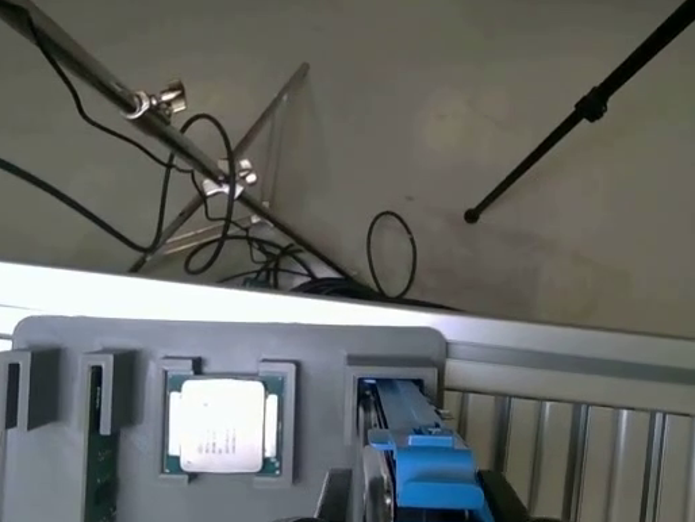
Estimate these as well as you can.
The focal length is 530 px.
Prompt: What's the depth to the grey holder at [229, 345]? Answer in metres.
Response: 0.255 meters

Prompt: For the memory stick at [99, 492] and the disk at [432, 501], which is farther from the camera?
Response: The memory stick

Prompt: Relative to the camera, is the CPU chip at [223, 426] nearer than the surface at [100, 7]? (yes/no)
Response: Yes

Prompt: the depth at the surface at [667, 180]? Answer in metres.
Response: 1.111 meters

